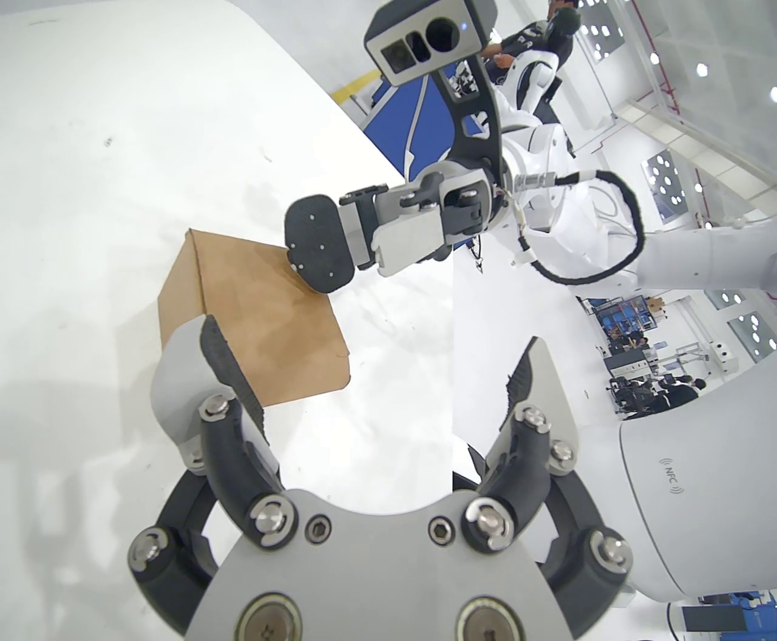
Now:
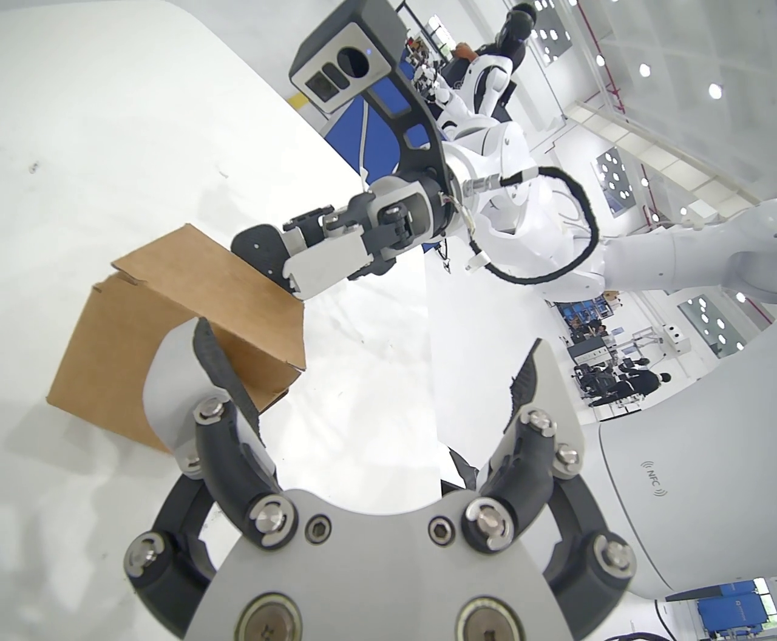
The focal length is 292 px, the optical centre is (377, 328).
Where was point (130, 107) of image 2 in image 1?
[191, 97]
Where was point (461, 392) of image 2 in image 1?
[486, 394]
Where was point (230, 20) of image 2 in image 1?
[278, 17]
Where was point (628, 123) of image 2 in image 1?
[683, 125]
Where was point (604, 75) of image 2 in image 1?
[659, 74]
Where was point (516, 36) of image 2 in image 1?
[564, 31]
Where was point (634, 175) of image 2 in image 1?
[687, 180]
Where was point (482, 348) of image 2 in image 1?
[511, 352]
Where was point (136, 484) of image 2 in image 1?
hidden
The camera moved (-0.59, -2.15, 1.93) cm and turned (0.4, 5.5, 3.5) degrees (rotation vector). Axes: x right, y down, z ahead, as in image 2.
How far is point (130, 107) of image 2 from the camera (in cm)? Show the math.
In image 1: (191, 97)
Lens distortion: too large to triangulate
Depth: about 25.3 cm
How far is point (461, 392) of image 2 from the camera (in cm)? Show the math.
In image 1: (486, 394)
Lens distortion: small
With the camera's turn undone = (486, 394) rotated by (-0.4, -5.5, -3.5) degrees = (459, 388)
Shift in y = 388 - 392 = -4 px, too small to triangulate
Depth: about 216.3 cm
